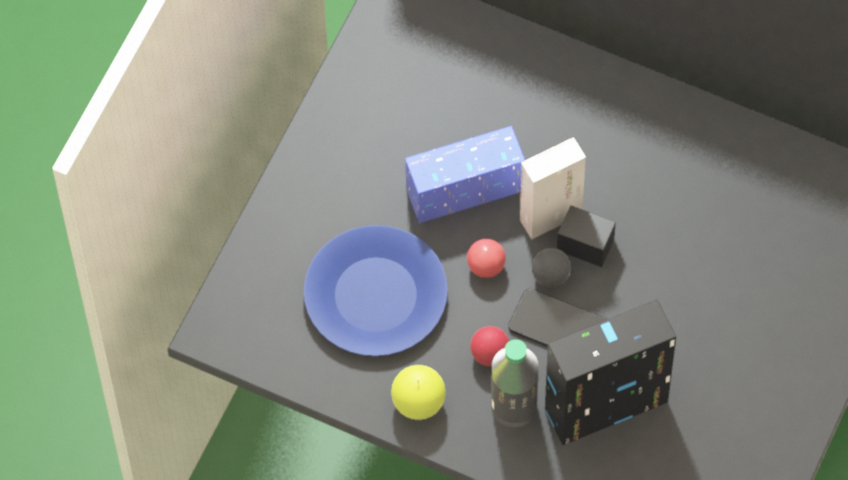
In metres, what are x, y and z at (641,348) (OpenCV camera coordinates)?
(0.298, 0.149, 5.008)

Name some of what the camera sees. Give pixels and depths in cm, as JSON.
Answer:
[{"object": "box", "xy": [586, 236], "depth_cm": 527.3}]

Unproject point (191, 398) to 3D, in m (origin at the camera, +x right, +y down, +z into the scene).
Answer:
(-0.379, 0.259, 5.970)

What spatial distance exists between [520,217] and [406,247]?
0.173 m

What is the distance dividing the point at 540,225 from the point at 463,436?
1.109ft

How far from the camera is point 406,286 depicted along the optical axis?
5.303 meters

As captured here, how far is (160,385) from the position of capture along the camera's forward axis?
226.25 inches

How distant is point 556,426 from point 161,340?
2.487 feet

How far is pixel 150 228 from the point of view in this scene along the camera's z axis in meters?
5.335

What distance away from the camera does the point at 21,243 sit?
6.366 metres

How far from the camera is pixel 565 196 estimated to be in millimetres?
5267

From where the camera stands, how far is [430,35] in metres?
5.486

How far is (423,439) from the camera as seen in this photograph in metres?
5.203

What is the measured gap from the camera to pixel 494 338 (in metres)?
5.209

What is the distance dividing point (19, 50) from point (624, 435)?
1.777m

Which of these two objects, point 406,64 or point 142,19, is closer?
point 142,19

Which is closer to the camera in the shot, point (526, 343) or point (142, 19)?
point (142, 19)
